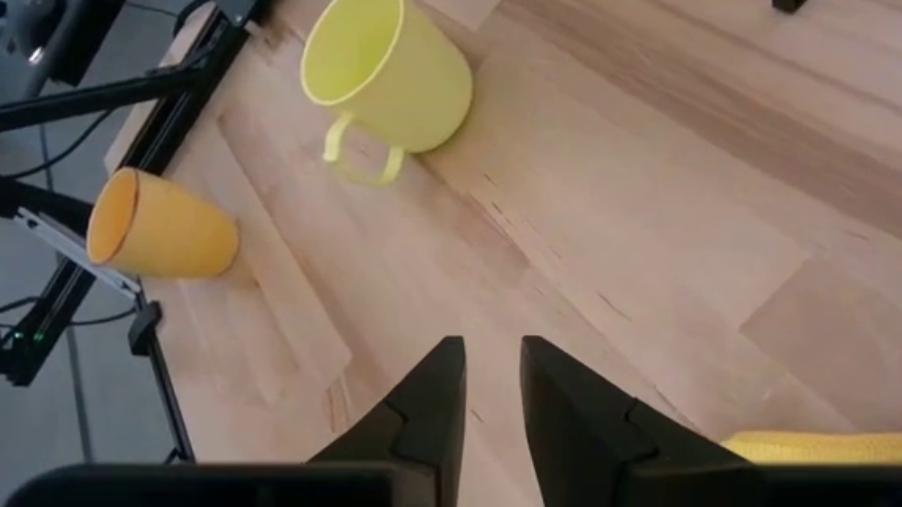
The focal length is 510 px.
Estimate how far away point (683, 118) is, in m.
0.278
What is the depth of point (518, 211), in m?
0.324
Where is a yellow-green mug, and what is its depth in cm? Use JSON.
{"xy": [384, 68], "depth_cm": 29.5}
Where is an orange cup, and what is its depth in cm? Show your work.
Position in the image: (164, 225)
Opposite edges: (150, 276), (179, 186)
Span in pixels = √((179 − 150)² + (276 − 186)²) = 95 px
True span ≈ 8.2 cm
Distance from the camera = focal length × true span ÷ span in pixels = 510 × 8.2 ÷ 95 = 44.0 cm
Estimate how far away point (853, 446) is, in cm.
20.2
